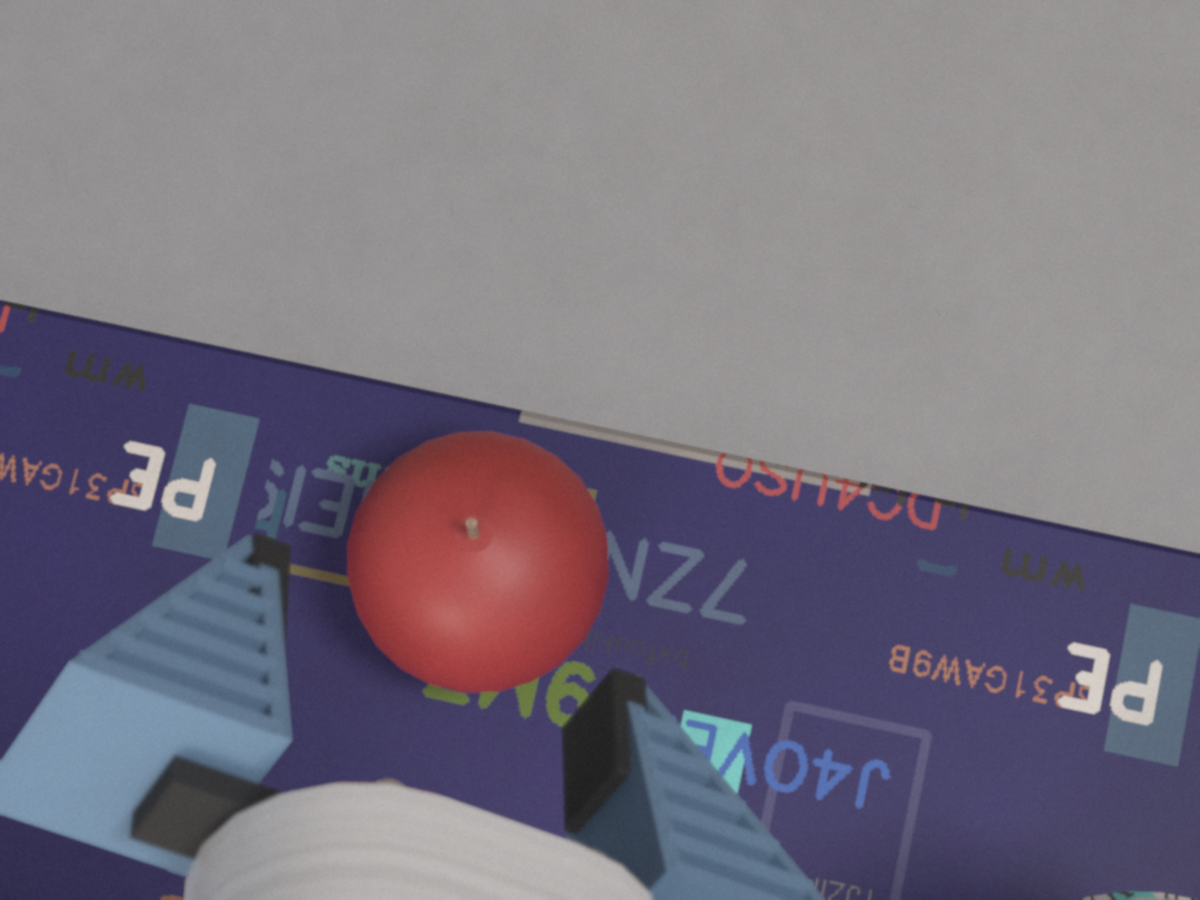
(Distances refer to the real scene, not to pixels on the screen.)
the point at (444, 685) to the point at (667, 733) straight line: 0.8ft
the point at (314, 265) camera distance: 5.9ft
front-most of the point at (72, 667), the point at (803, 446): The point at (72, 667)
